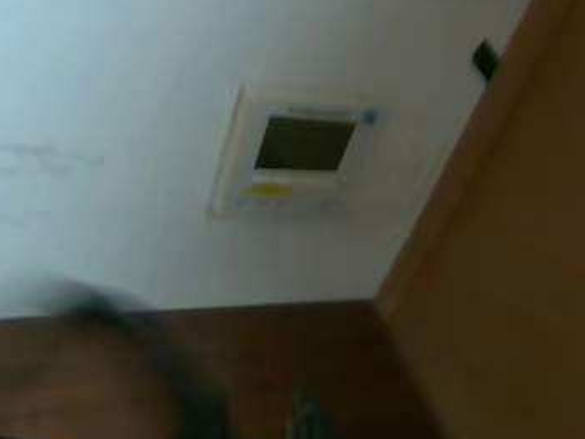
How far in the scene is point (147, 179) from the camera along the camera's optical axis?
1.458 feet

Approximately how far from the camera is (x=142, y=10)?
1.155ft

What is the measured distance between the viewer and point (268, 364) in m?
0.56

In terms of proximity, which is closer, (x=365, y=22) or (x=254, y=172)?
(x=365, y=22)

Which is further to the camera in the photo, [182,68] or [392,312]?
[392,312]

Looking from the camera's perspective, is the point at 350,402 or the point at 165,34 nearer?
the point at 165,34

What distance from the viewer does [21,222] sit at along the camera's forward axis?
1.411 ft

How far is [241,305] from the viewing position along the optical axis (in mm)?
605

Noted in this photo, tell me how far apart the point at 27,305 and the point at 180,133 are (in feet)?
0.75

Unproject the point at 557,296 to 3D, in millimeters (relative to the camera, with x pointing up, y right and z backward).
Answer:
(-63, 215, -457)

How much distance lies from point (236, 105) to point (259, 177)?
0.231 ft

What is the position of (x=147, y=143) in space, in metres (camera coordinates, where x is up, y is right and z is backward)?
(0.059, -0.114, -0.422)

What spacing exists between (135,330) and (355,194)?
10.01 inches

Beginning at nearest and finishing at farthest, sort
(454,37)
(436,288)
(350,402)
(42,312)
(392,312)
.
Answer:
(454,37)
(42,312)
(350,402)
(436,288)
(392,312)

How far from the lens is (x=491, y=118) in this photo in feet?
1.71

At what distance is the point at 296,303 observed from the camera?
635 millimetres

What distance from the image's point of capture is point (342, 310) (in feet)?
2.14

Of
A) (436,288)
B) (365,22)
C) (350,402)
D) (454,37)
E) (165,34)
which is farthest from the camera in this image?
(436,288)

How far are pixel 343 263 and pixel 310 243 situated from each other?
0.205 feet

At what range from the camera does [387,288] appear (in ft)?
2.18

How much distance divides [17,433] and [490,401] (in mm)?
412

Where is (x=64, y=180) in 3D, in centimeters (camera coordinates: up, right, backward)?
(3.1, -17.9, -41.9)

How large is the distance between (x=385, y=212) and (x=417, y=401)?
20.2 centimetres
